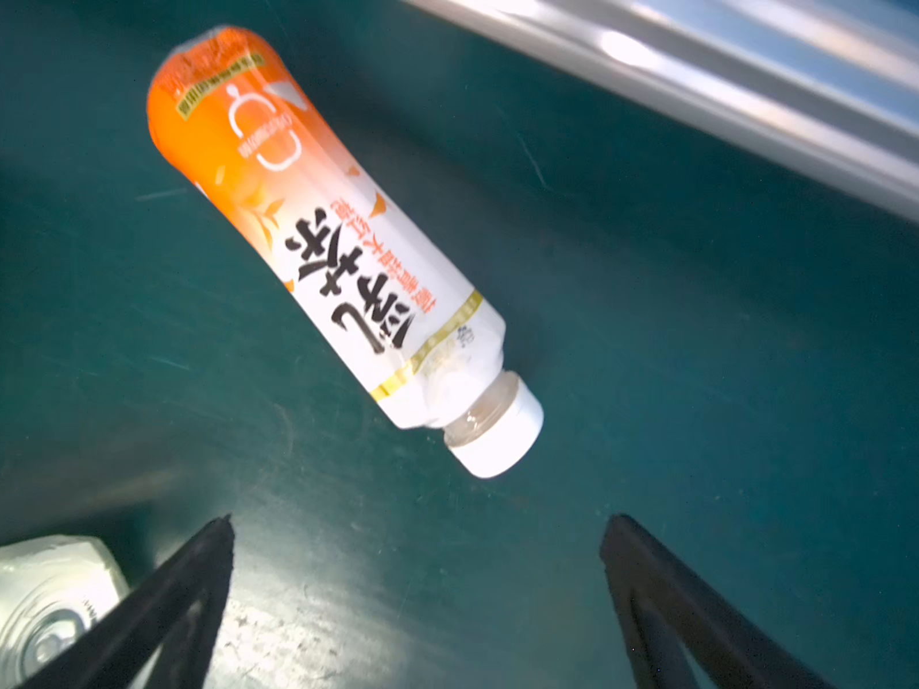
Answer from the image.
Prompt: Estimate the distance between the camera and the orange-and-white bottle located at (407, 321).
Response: around 136 millimetres

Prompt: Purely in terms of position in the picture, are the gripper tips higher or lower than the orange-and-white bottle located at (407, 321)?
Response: lower

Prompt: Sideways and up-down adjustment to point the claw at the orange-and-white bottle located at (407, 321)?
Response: 1 millimetre left / 30 millimetres up

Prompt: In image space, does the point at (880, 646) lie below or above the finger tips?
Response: below

